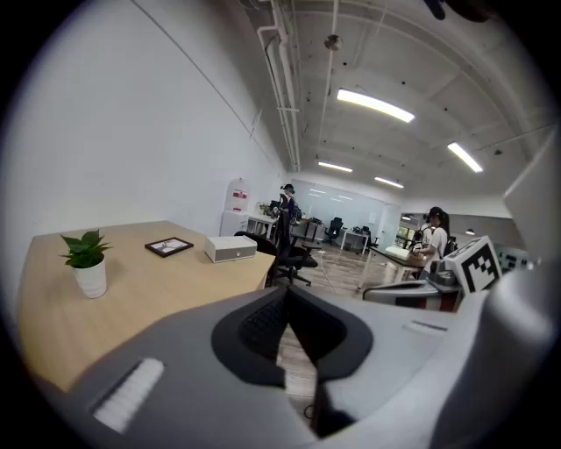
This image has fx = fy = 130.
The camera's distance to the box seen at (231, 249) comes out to 60 cm.
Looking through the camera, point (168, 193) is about 89 cm away.
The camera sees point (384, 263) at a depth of 360 cm.
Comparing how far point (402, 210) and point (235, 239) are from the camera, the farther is point (402, 210).
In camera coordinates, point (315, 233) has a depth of 495 cm.
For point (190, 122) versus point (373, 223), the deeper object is point (373, 223).
